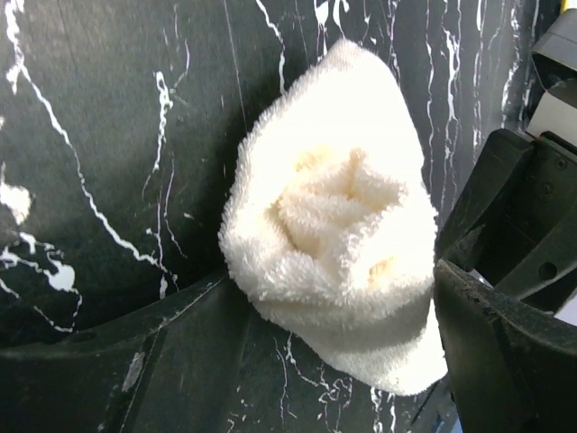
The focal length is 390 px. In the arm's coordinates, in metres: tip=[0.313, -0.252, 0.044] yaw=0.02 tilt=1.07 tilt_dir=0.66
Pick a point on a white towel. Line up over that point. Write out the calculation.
White towel: pixel (328, 234)
Going straight down, the gripper lands at: (281, 251)
Gap right in the picture ~ -0.021 m, ignoring height (the point only appears right of the landing spot because of the viewpoint)
Gap up in the picture ~ 0.023 m
Picture right, in the arm's axes = (cos(yaw), sin(yaw)) = (cos(0.02), sin(0.02)) = (1.000, 0.020)
Picture up, in the arm's axes = (-sin(yaw), cos(yaw)) = (-0.020, 1.000)
Move = gap right * picture right + gap up * picture up = -0.021 * (1.000, 0.020) + 0.023 * (-0.020, 1.000) = (-0.021, 0.023) m
Target = tip + move = (0.313, -0.252) + (-0.021, 0.023) = (0.292, -0.229) m
Length of the move = sqrt((-0.021)**2 + 0.023**2) = 0.031 m
Lined up before the move (within 0.02 m)? 0.031 >= 0.02, so no
